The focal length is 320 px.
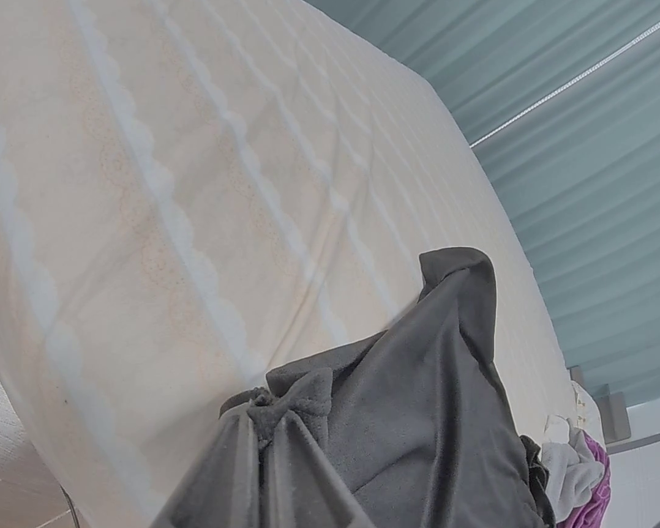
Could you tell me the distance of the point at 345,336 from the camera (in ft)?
0.709

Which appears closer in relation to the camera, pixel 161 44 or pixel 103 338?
pixel 103 338

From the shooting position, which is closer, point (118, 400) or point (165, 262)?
point (118, 400)

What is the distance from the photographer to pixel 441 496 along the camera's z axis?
220 mm

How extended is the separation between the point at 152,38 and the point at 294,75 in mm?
167

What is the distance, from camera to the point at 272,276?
0.187m

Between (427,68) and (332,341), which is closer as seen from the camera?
(332,341)

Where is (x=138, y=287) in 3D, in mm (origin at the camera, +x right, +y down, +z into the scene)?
(-86, 11, 126)

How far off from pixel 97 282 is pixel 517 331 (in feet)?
2.383

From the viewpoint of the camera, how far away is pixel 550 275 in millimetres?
1509

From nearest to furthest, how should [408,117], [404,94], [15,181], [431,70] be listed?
[15,181], [408,117], [404,94], [431,70]

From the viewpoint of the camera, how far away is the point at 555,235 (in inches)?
56.81

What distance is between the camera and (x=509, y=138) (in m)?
1.420

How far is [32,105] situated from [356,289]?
24.3 cm

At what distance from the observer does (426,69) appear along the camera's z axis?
1492 mm

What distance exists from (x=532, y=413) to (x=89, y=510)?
0.694 metres

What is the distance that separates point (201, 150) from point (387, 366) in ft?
0.607

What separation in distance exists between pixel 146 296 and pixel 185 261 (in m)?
0.028

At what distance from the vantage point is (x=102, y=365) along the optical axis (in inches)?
4.20

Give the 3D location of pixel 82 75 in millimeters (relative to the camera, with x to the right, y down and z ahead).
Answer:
(-140, -112, 130)

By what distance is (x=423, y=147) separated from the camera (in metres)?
0.588

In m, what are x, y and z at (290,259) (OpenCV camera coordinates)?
(-0.025, -0.003, 0.202)

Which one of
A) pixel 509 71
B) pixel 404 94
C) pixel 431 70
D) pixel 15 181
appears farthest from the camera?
pixel 431 70
